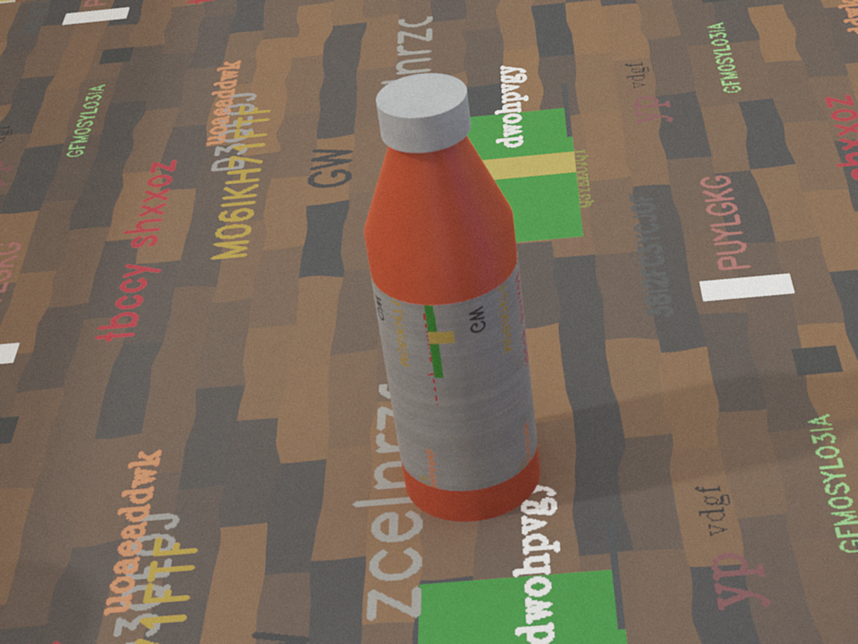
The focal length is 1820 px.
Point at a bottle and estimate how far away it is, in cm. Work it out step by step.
Location: (450, 308)
Edges: (375, 305), (520, 289)
Size in the image = sqrt((520 - 375)^2 + (305 - 289)^2) = 146 px
Physical size ≈ 5.0 cm
Depth = focal length * physical size / size in the image = 1820 * 5.0 / 146 = 62.3 cm
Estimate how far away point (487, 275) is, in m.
0.61
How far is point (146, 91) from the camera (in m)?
0.98
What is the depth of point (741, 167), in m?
0.85
